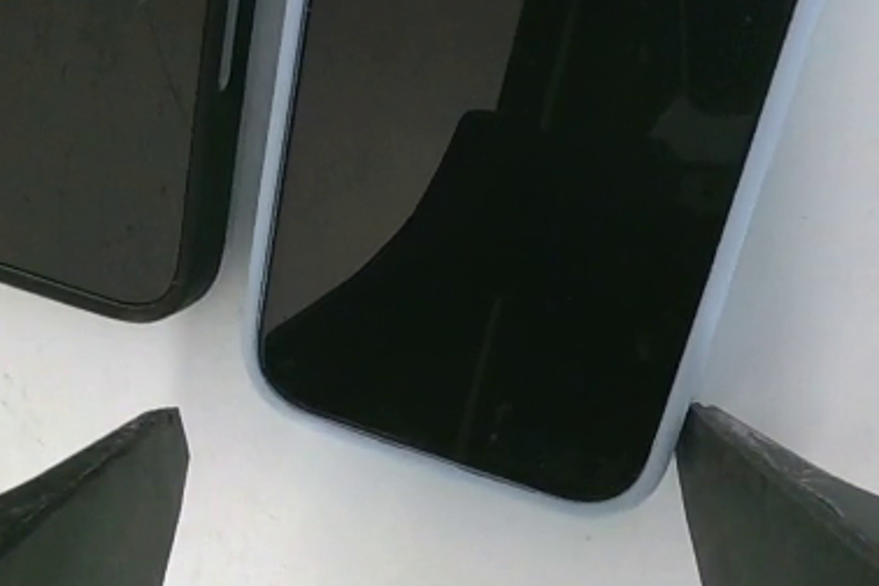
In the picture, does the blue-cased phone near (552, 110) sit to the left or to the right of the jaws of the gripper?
Right.
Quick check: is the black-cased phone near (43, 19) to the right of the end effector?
No.
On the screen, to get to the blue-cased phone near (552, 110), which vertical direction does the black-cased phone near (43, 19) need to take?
Down.
